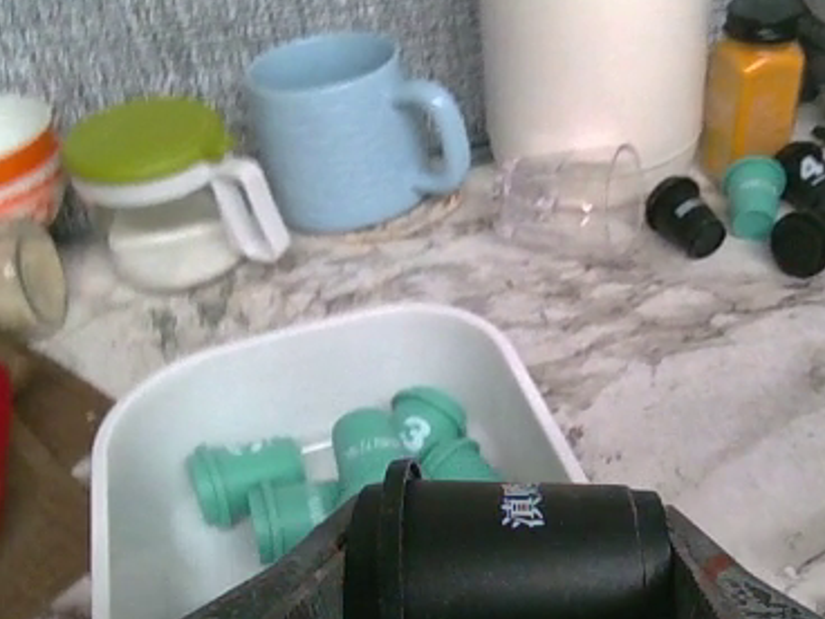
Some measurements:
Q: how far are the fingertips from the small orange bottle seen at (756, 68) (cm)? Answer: About 42.0 cm
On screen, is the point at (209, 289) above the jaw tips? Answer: Yes
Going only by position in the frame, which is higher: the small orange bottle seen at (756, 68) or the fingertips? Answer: The small orange bottle seen at (756, 68)
